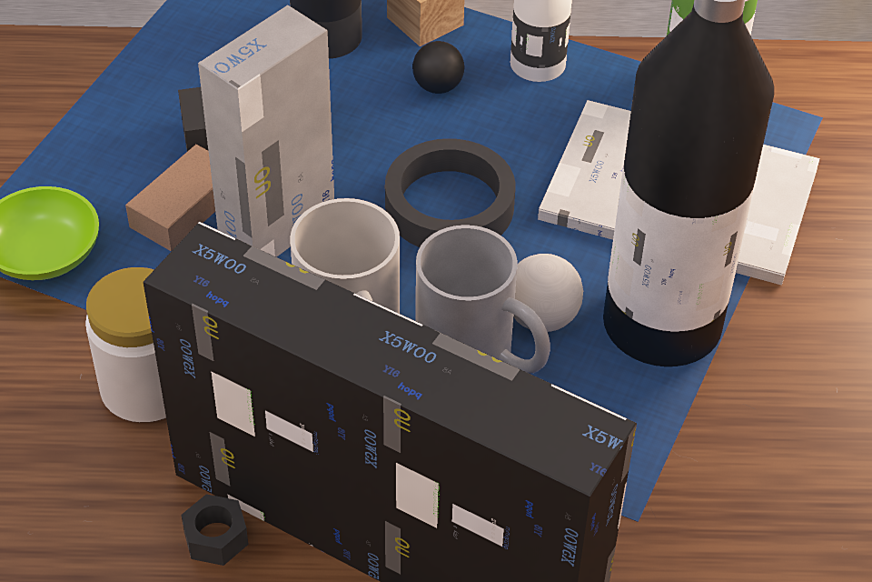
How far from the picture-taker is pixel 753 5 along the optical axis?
4.395 ft

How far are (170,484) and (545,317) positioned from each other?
0.941 ft

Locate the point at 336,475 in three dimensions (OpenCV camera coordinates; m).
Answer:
(-0.061, 0.113, 1.053)

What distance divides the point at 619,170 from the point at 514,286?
222 millimetres

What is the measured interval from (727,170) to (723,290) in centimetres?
12.9

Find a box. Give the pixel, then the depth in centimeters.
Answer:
[377, 427], 99.1 centimeters

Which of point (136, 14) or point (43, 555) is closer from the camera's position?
point (43, 555)

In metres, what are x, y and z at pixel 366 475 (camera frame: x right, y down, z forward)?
(-0.042, 0.111, 1.033)

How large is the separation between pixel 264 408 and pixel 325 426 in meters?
0.046

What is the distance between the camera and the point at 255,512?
3.752ft

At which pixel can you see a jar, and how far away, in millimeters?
(124,346), 1133 millimeters

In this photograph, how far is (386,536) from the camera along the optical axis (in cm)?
107.1

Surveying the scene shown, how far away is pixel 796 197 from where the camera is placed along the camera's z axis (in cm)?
133.5

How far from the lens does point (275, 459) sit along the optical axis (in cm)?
108.0

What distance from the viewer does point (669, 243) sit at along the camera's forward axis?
1.142 m

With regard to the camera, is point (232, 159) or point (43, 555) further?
point (232, 159)

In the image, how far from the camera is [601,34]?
2.492 metres

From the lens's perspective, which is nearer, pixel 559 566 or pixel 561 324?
pixel 559 566

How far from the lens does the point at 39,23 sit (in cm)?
248.9
